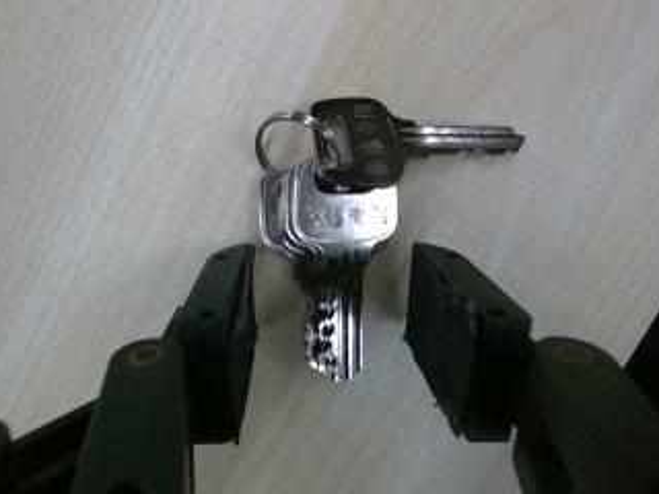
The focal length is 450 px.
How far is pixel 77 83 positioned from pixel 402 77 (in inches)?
2.97

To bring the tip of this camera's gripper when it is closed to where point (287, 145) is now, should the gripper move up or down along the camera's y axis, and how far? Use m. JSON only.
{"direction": "up", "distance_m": 0.032}

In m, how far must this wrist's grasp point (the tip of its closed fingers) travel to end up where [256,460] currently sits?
0.05

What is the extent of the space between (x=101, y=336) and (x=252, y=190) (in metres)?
0.05

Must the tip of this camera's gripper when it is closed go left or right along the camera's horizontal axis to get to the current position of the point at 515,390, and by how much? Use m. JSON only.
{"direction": "right", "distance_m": 0.027}

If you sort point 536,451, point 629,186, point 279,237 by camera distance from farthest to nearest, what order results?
point 629,186, point 279,237, point 536,451

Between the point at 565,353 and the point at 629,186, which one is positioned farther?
the point at 629,186

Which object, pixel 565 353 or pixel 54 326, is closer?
pixel 565 353

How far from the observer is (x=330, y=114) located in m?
0.09

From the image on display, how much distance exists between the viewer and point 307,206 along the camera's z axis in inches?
3.80

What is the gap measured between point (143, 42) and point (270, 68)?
3.0cm

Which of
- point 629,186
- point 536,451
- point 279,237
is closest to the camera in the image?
point 536,451

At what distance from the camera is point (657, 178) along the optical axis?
0.389 feet

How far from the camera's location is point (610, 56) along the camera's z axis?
0.11m

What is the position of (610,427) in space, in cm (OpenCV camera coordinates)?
(3.3, 2.1, 5.4)

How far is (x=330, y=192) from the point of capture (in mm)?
96

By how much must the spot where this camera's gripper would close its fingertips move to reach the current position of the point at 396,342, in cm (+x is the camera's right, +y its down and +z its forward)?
(1.6, 1.7, 0.2)

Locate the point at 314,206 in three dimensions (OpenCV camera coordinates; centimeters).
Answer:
(-0.4, -0.9, 9.7)

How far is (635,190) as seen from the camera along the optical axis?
0.388ft

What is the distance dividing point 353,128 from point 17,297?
8.8 cm

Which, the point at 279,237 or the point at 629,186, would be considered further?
the point at 629,186

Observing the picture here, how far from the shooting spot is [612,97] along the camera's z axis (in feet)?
0.38

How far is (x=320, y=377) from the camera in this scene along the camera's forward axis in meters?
0.11

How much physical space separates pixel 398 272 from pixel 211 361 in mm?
60

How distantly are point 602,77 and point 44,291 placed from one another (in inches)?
5.72

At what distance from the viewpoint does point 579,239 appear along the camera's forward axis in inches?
4.65

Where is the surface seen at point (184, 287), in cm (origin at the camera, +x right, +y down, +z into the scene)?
(-3.6, 1.0, 10.7)
